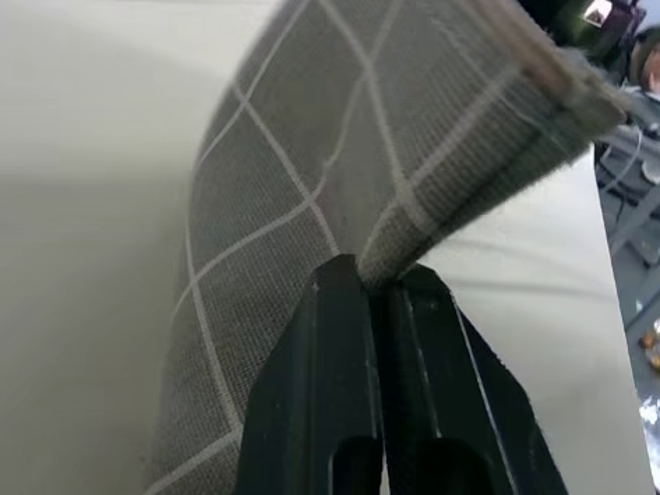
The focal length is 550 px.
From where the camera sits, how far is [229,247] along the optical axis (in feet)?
0.45

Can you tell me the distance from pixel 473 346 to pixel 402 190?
2.3 centimetres

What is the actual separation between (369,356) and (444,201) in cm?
2.3

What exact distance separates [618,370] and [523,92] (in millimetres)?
285

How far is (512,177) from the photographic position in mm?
68

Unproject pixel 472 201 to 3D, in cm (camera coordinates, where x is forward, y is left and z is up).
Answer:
(7.1, -1.8, 0.6)

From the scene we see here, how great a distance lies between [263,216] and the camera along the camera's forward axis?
13.5 cm

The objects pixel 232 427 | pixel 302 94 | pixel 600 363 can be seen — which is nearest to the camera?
pixel 232 427

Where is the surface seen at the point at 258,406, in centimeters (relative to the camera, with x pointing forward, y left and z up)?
(6.6, 0.8, -1.9)

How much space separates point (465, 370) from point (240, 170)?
10.5cm

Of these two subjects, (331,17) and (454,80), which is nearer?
(454,80)

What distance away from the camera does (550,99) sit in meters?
0.06

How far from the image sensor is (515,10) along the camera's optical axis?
74mm

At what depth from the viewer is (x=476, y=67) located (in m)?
0.07

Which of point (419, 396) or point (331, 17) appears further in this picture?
point (331, 17)

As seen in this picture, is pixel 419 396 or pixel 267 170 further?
pixel 267 170

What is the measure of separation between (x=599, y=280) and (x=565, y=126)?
0.36m

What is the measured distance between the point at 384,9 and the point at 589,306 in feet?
0.95

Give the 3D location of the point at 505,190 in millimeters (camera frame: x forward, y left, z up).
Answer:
(70, -22, 7)

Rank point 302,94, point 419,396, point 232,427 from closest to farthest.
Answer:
point 419,396 → point 232,427 → point 302,94

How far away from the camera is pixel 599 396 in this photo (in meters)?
0.27

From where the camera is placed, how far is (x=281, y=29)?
0.16m

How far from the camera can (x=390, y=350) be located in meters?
0.07
